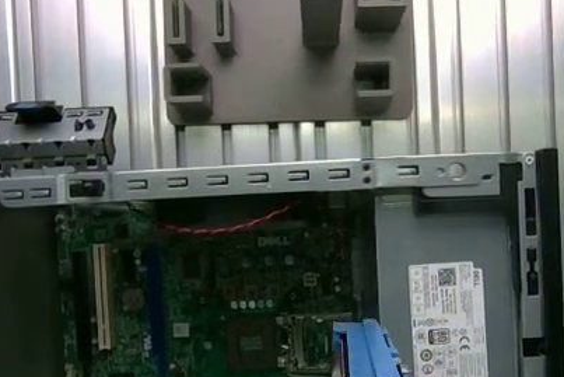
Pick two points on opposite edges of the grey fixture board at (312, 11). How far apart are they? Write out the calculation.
Actual size: about 19.6 cm
Endpoints: (165, 13), (410, 10)
Size in pixels = sqrt((410 - 165)^2 + (13 - 10)^2) = 245 px
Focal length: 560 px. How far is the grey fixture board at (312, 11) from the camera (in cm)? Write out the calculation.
Distance from the camera = focal length * actual size / size in pixels = 560 * 19.6 / 245 = 44.8 cm
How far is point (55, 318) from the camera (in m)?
0.446
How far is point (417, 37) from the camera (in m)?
0.469
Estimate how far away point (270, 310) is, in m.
0.453
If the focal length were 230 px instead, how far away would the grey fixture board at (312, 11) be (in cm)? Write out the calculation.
Distance from the camera = focal length * actual size / size in pixels = 230 * 19.6 / 245 = 18.4 cm
